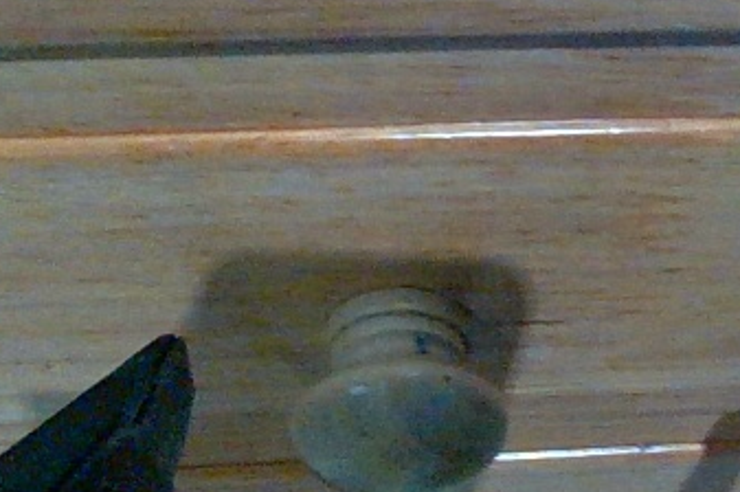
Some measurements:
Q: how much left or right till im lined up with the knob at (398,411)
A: 15 millimetres left to line up with the knob at (398,411).
